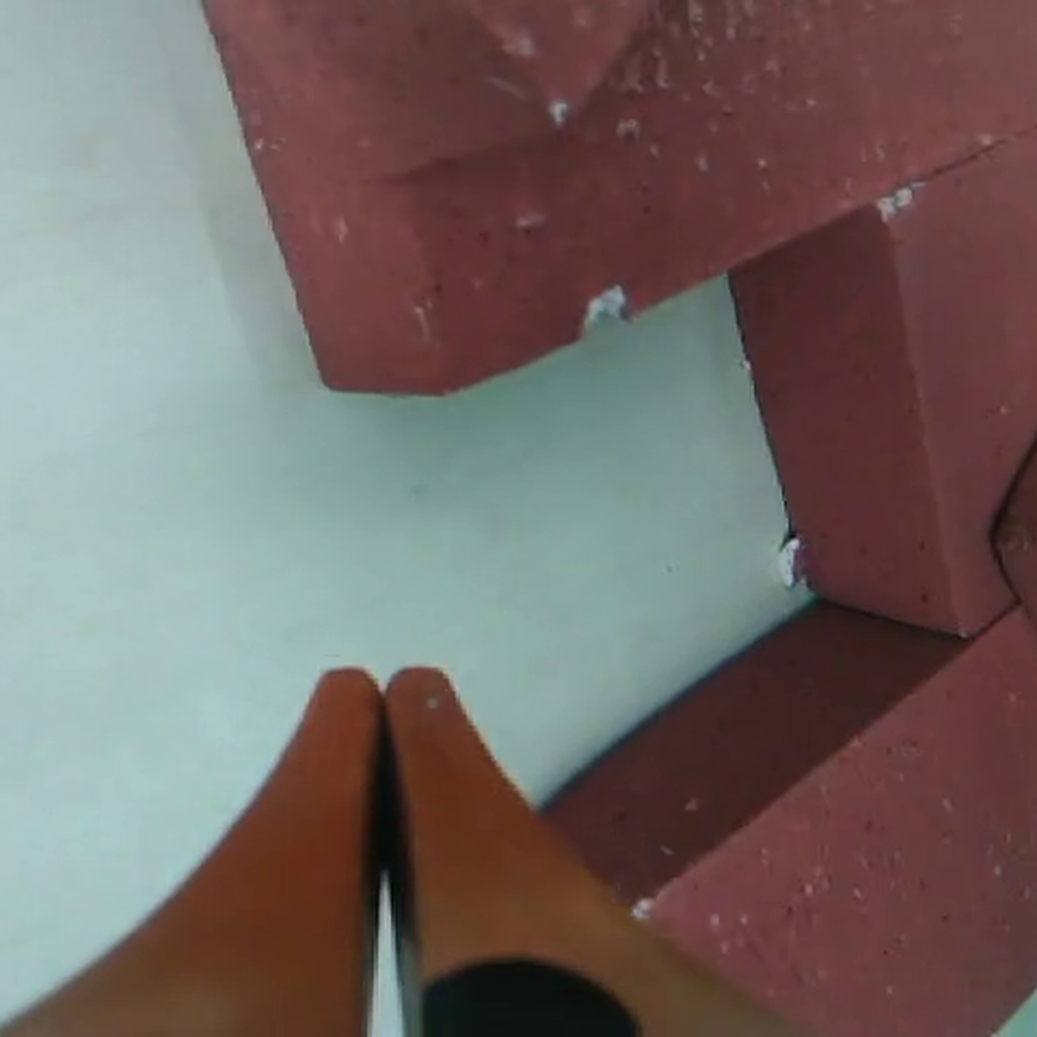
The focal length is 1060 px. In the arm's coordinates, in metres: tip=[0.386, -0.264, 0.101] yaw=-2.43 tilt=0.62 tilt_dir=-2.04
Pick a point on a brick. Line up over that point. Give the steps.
Brick: pixel (837, 822)
Spot straight below the gripper: (83, 574)
Gap right in the image ≈ 0.157 m
Gap up in the image ≈ -0.067 m
Image right, in the arm's axes = (cos(yaw), sin(yaw)) = (cos(-2.43), sin(-2.43)) = (-0.757, -0.653)
Image up, in the arm's axes = (-sin(yaw), cos(yaw)) = (0.653, -0.757)
Move = gap right × image right + gap up × image up = 0.157 × (-0.757, -0.653) + (-0.067) × (0.653, -0.757) = (-0.163, -0.052) m
Goal = tip + move = (0.386, -0.264) + (-0.163, -0.052) = (0.223, -0.316) m
Distance to move = √((-0.163)² + (-0.052)²) = 0.171 m
Lined up to begin with (within 0.02 m)? 0.171 ≥ 0.02, so no
